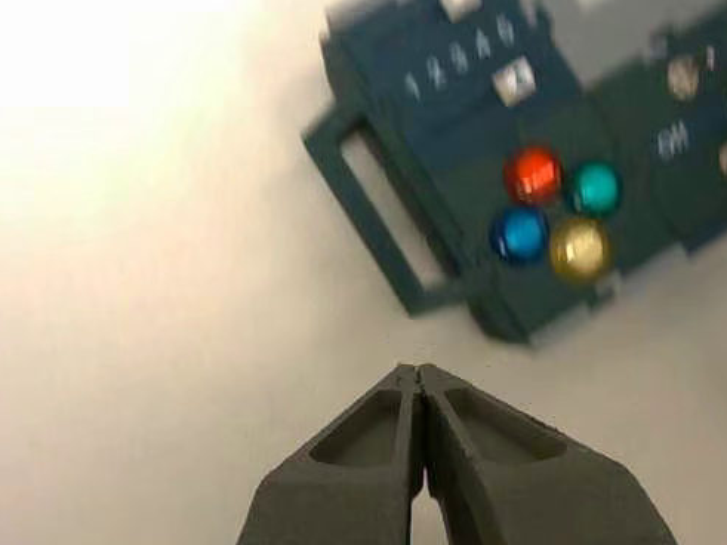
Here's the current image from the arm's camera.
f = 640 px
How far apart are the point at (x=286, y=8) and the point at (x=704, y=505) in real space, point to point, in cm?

44.0 centimetres

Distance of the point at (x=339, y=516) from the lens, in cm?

7.5 centimetres

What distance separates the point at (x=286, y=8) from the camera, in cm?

44.3 centimetres

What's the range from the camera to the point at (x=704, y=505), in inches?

16.6 inches

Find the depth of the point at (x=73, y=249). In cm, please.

44.2 centimetres

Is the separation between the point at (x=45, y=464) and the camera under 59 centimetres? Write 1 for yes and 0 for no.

1

